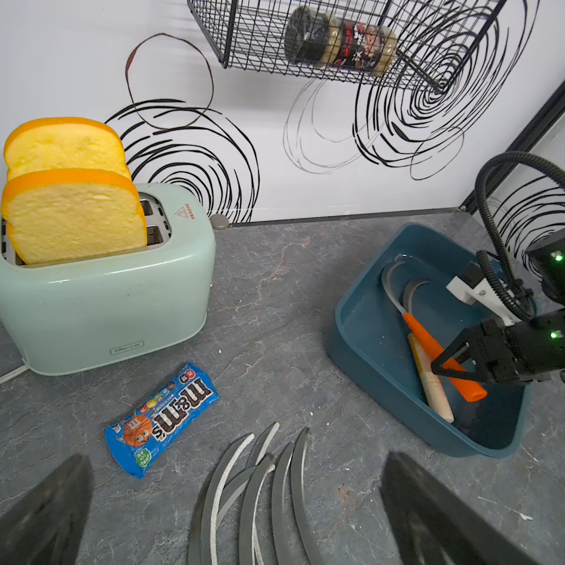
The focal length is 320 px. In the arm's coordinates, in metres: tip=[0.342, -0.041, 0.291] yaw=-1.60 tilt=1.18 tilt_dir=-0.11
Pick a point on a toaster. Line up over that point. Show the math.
Toaster: at (92, 312)
Where the gripper would land: (183, 540)
Error right in the image ~ -0.111 m
Error up in the image ~ 0.157 m
Image right, in the arm's axes = (cos(yaw), sin(yaw)) = (cos(-1.60), sin(-1.60)) = (-0.029, -1.000)
Image up, in the arm's axes = (-sin(yaw), cos(yaw)) = (1.000, -0.029)
Move = error right * image right + error up * image up = -0.111 * (-0.029, -1.000) + 0.157 * (1.000, -0.029) = (0.160, 0.106) m
Target = tip + move = (0.342, -0.041) + (0.160, 0.106) = (0.502, 0.065) m
Length of the move = sqrt(0.160**2 + 0.106**2) = 0.192 m
Lined up before the move (within 0.02 m)? 0.192 >= 0.02, so no
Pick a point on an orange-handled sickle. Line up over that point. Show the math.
Orange-handled sickle: at (472, 391)
Where the gripper would land: (183, 540)
Error right in the image ~ 0.355 m
Error up in the image ~ 0.144 m
Image right, in the arm's axes = (cos(yaw), sin(yaw)) = (cos(-1.60), sin(-1.60)) = (-0.029, -1.000)
Image up, in the arm's axes = (-sin(yaw), cos(yaw)) = (1.000, -0.029)
Move = error right * image right + error up * image up = 0.355 * (-0.029, -1.000) + 0.144 * (1.000, -0.029) = (0.134, -0.359) m
Target = tip + move = (0.342, -0.041) + (0.134, -0.359) = (0.476, -0.400) m
Length of the move = sqrt(0.134**2 + (-0.359)**2) = 0.383 m
Lined up before the move (within 0.02 m)? 0.383 >= 0.02, so no
